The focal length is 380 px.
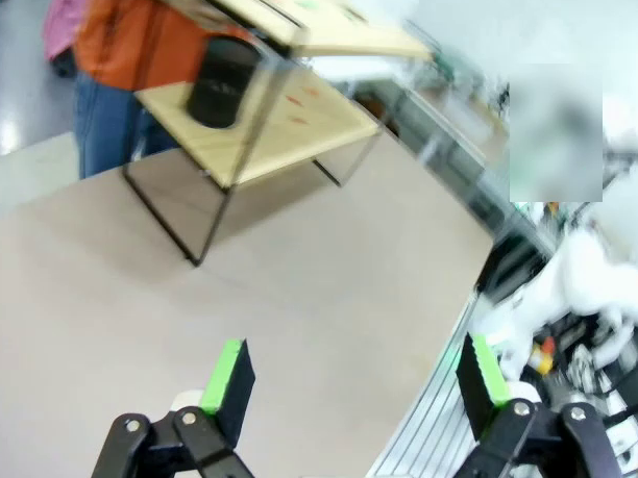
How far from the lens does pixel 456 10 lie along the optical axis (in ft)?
8.34

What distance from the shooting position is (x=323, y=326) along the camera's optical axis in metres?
0.59

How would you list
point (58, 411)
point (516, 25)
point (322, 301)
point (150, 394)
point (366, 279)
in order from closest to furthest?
point (58, 411) → point (150, 394) → point (322, 301) → point (366, 279) → point (516, 25)

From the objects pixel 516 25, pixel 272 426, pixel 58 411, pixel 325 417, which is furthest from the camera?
pixel 516 25

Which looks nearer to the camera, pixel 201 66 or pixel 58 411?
pixel 58 411

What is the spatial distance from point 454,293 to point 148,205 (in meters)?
0.74

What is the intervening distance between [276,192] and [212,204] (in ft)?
0.53

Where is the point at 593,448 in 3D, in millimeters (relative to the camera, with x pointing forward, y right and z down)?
(64, 67, 51)

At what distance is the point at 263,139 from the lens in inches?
20.29

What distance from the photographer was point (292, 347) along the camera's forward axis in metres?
0.53

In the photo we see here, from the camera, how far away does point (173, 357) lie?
0.41m

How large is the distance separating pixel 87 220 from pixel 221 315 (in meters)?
0.23

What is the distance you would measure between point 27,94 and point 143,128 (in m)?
1.14

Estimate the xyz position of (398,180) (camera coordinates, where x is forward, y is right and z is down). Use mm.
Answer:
(1152, 248, -182)

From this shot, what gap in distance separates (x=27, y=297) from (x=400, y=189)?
0.99 meters

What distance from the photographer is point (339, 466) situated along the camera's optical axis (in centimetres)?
44.4

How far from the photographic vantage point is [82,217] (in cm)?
44.8

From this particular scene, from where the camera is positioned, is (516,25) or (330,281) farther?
(516,25)

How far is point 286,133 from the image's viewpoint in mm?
562

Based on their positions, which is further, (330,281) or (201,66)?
(330,281)

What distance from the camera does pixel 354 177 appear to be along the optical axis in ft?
3.21

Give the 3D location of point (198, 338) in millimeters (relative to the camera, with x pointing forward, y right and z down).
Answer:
(451, -152, 126)

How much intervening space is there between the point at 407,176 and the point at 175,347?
0.97 metres
